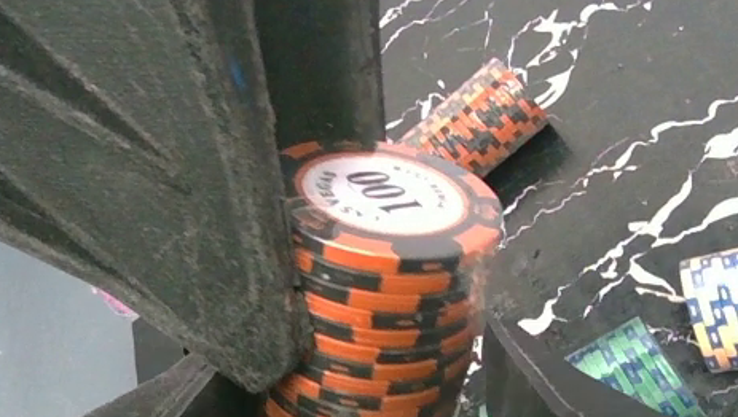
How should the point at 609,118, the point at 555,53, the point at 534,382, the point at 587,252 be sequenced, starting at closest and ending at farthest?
the point at 534,382, the point at 587,252, the point at 609,118, the point at 555,53

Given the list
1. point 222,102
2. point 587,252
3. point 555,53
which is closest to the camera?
point 222,102

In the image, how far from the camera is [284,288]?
3.78 inches

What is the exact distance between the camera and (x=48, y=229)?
98 mm

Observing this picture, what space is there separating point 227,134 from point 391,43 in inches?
13.40

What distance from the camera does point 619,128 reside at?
30.6 centimetres

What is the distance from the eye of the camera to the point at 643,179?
0.29 meters

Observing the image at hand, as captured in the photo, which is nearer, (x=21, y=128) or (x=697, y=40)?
(x=21, y=128)

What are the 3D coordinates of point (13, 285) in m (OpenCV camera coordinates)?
(-0.277, 0.061, 0.538)

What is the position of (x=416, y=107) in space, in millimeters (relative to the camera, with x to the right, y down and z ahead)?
(26, -55, 381)

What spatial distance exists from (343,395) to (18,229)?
0.05m

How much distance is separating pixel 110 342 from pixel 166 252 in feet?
1.26

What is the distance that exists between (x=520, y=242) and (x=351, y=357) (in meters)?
0.22

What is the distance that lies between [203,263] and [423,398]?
0.139 feet

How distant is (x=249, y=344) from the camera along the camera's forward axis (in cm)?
10.0

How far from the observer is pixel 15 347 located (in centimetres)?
50.3

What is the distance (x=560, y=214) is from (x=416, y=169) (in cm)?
20.1

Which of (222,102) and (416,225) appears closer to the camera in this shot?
(222,102)

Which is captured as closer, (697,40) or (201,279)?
(201,279)

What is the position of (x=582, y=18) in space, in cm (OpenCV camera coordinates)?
(10.5, -9.3, 34.2)

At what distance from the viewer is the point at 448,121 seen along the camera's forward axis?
31.0cm

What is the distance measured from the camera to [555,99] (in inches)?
13.04

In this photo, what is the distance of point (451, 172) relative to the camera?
4.73 inches
